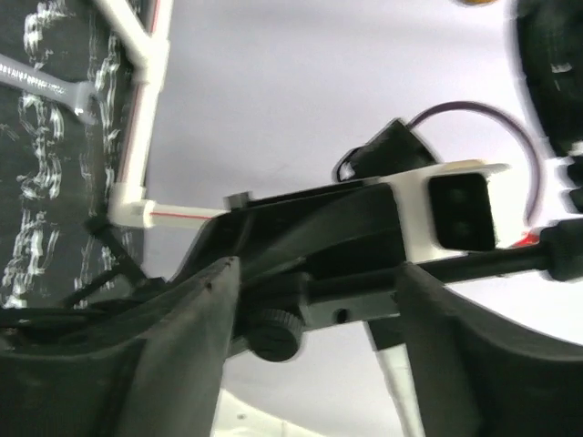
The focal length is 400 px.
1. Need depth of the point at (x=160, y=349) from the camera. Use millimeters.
82
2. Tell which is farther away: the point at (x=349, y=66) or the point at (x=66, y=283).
point at (x=349, y=66)
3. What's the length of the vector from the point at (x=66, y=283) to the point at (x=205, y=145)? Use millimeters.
280
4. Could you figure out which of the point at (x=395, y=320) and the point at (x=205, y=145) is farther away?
point at (x=205, y=145)
